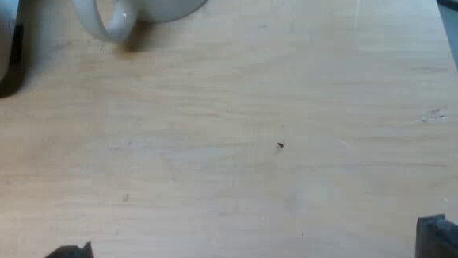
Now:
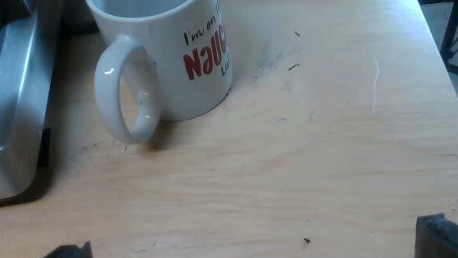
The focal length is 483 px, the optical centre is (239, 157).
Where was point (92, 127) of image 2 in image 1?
[66, 25]
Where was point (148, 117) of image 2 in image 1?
[125, 15]
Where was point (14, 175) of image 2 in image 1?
out of view
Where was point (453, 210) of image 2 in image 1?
[423, 121]
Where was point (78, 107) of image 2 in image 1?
[52, 3]
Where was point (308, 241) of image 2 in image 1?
[282, 146]
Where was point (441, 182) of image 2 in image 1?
[415, 95]
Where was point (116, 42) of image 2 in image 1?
out of view
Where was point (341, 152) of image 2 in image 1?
[319, 62]
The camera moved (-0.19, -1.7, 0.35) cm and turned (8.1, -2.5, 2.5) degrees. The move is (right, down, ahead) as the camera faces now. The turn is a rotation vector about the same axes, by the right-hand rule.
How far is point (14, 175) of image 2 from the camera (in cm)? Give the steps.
In image 1: out of view, so can't triangulate
Depth by eye ≈ 30.9 cm
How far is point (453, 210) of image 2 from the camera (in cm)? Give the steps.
In image 1: (423, 121)
Lens distortion: small
With the camera's turn undone = (423, 121) rotated by (-8.1, 2.5, -2.5) degrees = (447, 181)
Shift in y = 181 - 210 = -29 px
Pixels from centre = 181 - 157 = 24 px
Depth = (focal length · move down - pixels from centre · move ahead) / shift = (483 · (-1.7) - 24 · 0.35) / (-29) = (-821.1 - 8.4) / (-29) = -829.5 / (-29) = 28.6 cm
